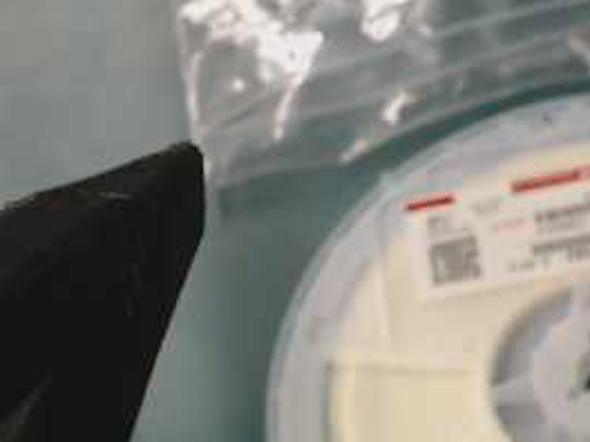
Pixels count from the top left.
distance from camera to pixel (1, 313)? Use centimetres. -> 12 cm
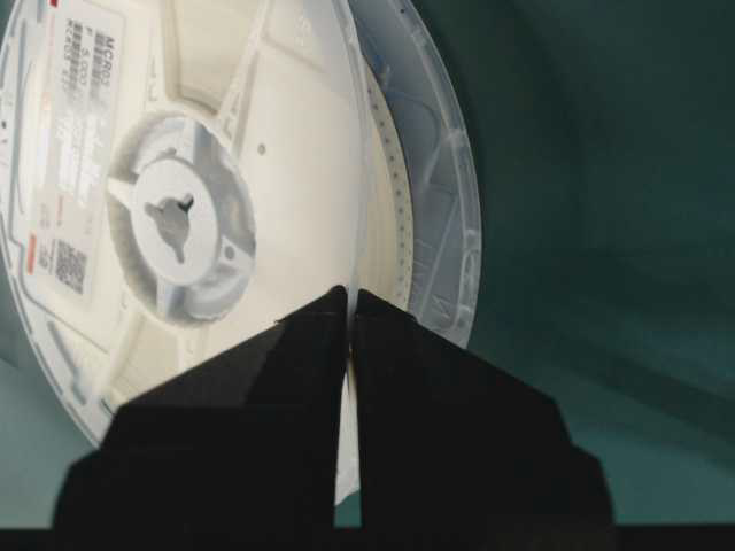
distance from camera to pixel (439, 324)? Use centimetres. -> 17 cm
